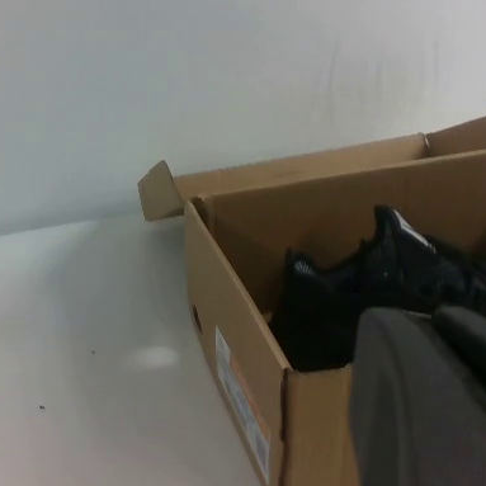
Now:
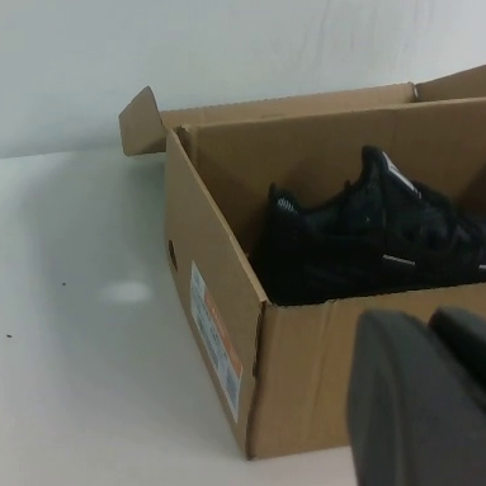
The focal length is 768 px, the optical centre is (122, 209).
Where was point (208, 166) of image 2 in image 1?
[226, 231]
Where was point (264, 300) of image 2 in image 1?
[286, 366]
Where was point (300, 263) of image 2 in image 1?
[321, 323]
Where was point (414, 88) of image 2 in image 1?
[424, 138]
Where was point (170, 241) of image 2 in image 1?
[194, 306]
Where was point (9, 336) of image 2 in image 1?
[42, 408]
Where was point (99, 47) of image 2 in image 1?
[115, 119]
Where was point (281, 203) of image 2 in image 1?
[298, 266]
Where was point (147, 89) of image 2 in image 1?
[162, 162]
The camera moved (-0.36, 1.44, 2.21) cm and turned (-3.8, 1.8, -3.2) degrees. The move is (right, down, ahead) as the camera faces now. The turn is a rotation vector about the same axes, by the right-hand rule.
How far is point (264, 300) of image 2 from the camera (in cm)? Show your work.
Match in image 1: (286, 366)
Lens distortion: small
Without the rotation = (286, 366) rotated by (3.8, -1.8, 3.2) degrees = (252, 321)
Parallax in y = 321 − 300 = 21 px
Pixels from centre = 321 − 209 = 112 px
Depth = (focal length × move down − pixels from centre × move ahead) ÷ parallax = (768 × 1.44 − 112 × 2.21) ÷ 21 = (1105.92 − 247.52) ÷ 21 = 858.4 ÷ 21 = 40.9 cm
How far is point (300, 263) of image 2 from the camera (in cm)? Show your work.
Match in image 1: (321, 323)
Lens distortion: small
Without the rotation = (321, 323) rotated by (3.8, -1.8, 3.2) degrees = (289, 281)
Parallax in y = 281 − 263 = 18 px
Pixels from centre = 281 − 209 = 72 px
Depth = (focal length × move down − pixels from centre × move ahead) ÷ parallax = (768 × 1.44 − 72 × 2.21) ÷ 18 = (1105.92 − 159.12) ÷ 18 = 946.8 ÷ 18 = 52.6 cm
